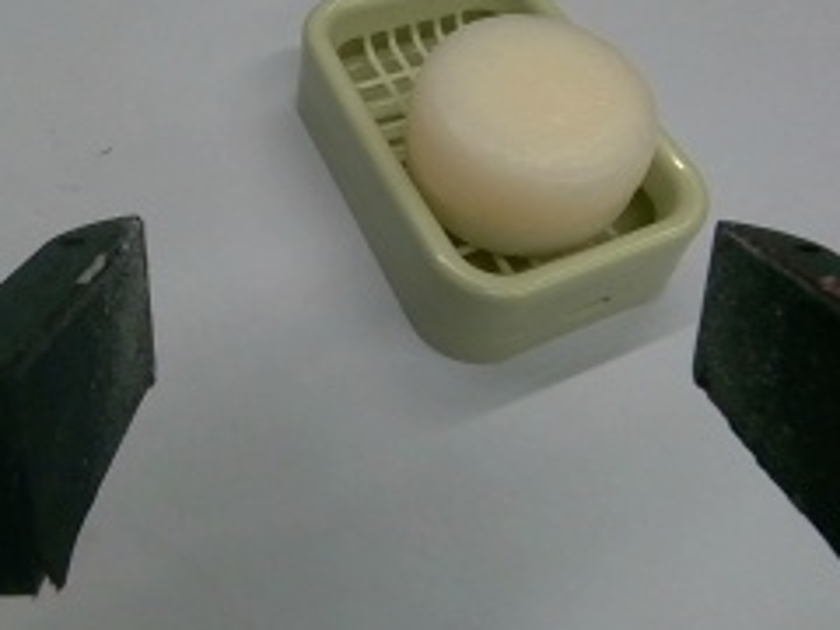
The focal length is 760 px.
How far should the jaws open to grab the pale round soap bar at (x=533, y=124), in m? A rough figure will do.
0.06 m.

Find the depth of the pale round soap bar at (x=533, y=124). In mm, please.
191 mm.

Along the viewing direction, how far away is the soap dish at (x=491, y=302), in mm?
187 mm.

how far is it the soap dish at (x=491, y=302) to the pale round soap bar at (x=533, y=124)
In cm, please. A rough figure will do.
5 cm.

